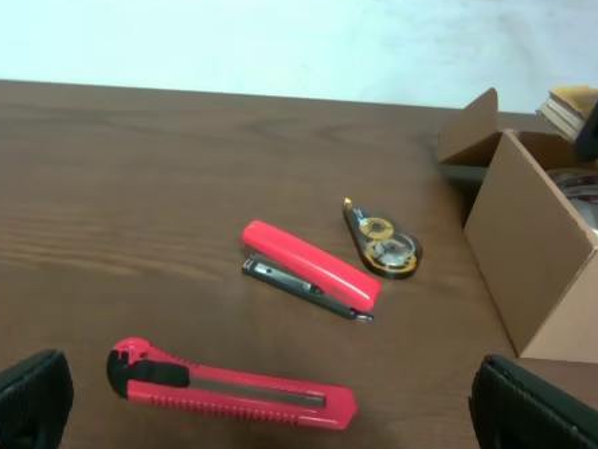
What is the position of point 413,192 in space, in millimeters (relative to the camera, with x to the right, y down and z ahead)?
(112, -31, 440)

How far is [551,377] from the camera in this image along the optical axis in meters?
0.287

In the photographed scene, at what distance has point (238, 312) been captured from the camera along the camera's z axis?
30.0 centimetres

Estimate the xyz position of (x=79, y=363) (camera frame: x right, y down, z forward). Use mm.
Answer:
(-134, 85, 256)

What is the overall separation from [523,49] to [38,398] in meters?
0.641

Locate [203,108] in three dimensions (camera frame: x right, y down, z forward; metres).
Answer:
(-0.122, -0.148, 0.548)

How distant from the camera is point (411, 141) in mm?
527

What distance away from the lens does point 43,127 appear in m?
0.476

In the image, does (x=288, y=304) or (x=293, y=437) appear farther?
(x=288, y=304)

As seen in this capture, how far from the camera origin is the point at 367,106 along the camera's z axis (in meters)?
0.594

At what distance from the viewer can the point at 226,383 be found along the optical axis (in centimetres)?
24.8

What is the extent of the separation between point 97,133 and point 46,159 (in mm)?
68

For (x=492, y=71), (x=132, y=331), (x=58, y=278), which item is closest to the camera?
(x=132, y=331)

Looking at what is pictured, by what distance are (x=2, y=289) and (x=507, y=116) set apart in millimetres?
611

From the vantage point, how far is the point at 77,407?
0.235m

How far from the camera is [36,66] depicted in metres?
0.559

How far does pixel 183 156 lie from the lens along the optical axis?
45.4 centimetres

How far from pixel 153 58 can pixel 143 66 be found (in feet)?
0.063

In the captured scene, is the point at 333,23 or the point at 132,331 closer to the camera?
the point at 132,331

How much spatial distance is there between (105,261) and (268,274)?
4.97 inches

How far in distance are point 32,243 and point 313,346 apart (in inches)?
9.22

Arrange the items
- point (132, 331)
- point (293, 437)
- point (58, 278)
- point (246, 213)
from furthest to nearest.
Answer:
point (246, 213), point (58, 278), point (132, 331), point (293, 437)

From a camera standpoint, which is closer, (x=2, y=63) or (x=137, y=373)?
(x=137, y=373)
